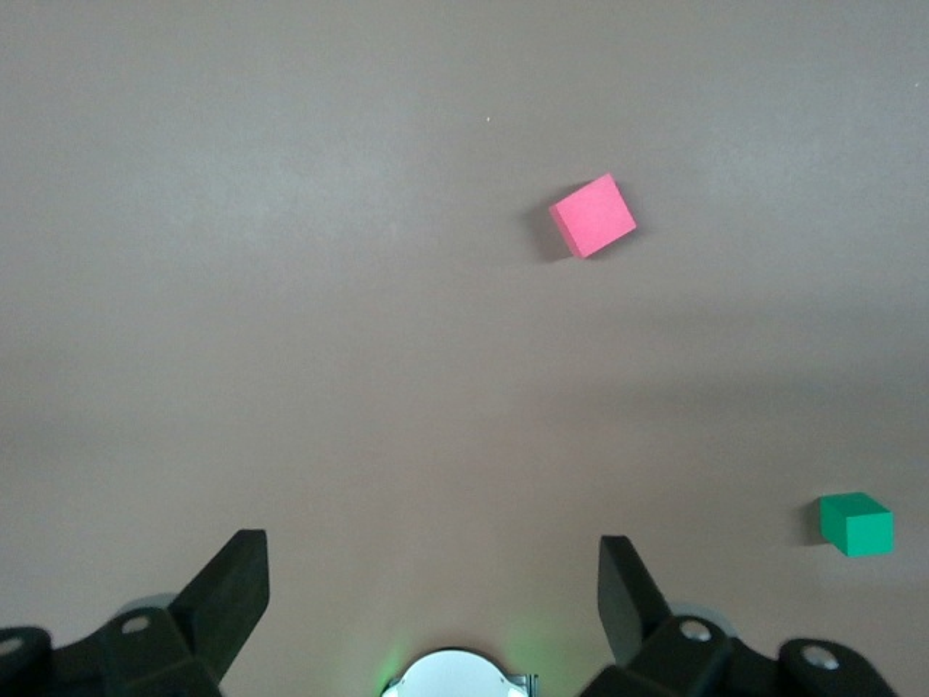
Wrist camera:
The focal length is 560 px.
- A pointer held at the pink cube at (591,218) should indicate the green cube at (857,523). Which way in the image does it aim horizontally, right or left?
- right
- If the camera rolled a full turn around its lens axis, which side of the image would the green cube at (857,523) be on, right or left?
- right
